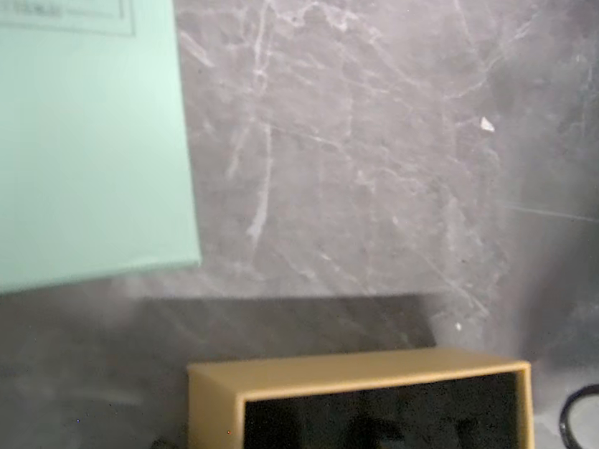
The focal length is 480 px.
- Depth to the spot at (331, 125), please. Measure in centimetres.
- 12 cm
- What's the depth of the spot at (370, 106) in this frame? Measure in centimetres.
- 13 cm
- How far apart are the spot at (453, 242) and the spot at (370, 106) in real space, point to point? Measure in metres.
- 0.04 m
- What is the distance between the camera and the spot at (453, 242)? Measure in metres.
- 0.15 m
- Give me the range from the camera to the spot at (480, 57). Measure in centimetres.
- 16 cm
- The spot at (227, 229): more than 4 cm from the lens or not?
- Yes
